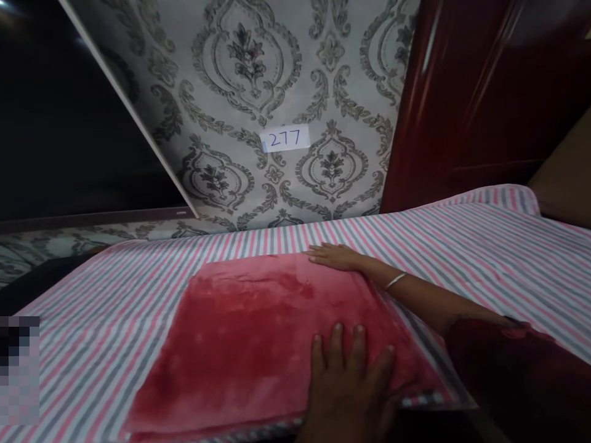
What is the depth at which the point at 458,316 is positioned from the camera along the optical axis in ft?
0.833

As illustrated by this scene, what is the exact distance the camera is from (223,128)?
19.57 inches

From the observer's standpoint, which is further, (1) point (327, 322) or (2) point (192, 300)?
(2) point (192, 300)

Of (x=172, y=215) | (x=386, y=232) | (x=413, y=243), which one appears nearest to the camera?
(x=413, y=243)

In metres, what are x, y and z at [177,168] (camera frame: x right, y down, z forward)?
(-0.330, -0.195, 0.554)

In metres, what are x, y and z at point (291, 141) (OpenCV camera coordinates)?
(-0.011, -0.282, 0.532)

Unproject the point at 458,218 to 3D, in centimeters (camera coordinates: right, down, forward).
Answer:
(52.3, -1.2, 63.4)

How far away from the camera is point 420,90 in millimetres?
459

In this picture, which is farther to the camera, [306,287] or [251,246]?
[251,246]

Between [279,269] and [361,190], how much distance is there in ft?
1.477

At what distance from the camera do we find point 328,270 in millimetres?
417

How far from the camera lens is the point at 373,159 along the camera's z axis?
23.32 inches

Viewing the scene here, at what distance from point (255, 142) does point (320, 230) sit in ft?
1.252

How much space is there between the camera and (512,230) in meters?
0.561

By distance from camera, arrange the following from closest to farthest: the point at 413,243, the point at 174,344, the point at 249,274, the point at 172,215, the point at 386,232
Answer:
the point at 174,344 → the point at 249,274 → the point at 413,243 → the point at 386,232 → the point at 172,215

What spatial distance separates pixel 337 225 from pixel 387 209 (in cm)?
20.9

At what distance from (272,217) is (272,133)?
1.116 feet

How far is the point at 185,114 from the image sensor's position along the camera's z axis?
46.8 cm

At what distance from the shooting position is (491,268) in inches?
17.35

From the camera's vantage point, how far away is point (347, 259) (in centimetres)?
42.0

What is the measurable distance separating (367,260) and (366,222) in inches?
11.49

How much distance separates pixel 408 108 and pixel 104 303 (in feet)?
3.088

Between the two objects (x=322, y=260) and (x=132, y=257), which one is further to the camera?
(x=132, y=257)
